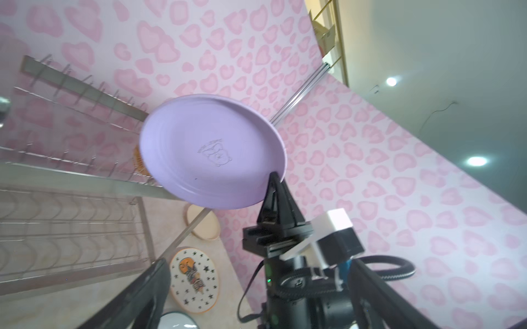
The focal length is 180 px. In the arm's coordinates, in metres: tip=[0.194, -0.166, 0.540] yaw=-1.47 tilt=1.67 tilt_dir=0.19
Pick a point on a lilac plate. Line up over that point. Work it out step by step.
Lilac plate: at (210, 153)
Going straight down, the gripper lands: below the picture
Gap right in the picture ~ -0.049 m
Gap up in the picture ~ 0.191 m
Picture right, in the arm's axes = (cos(yaw), sin(yaw)) = (cos(-1.47), sin(-1.47)) = (0.101, -0.995)
Picture up, in the arm's axes = (-sin(yaw), cos(yaw)) = (0.995, 0.101)
Move = gap right * picture right + gap up * picture up = -0.049 * (0.101, -0.995) + 0.191 * (0.995, 0.101) = (0.185, 0.068) m
Target = tip + move = (0.194, -0.166) + (0.185, 0.068) = (0.379, -0.098) m
Length of the move = sqrt(0.185**2 + 0.068**2) = 0.197 m
Lined up to begin with (within 0.02 m)? 0.197 >= 0.02, so no
